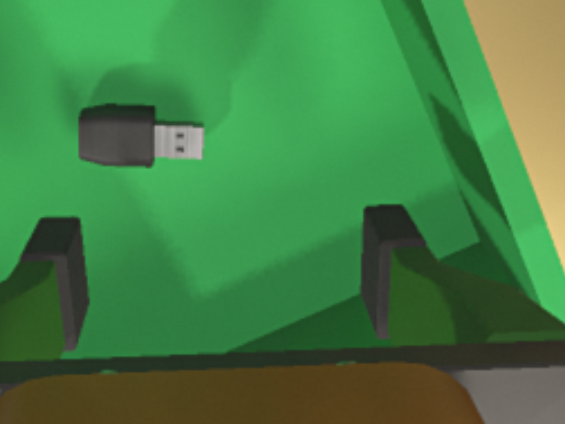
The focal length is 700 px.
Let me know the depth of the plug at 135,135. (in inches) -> 6.5 inches
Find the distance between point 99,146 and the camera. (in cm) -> 16.4 centimetres
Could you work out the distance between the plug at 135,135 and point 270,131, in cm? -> 3.5 centimetres
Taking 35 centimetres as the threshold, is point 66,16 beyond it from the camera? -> no
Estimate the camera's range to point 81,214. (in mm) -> 183 millimetres
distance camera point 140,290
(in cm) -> 19.4 centimetres
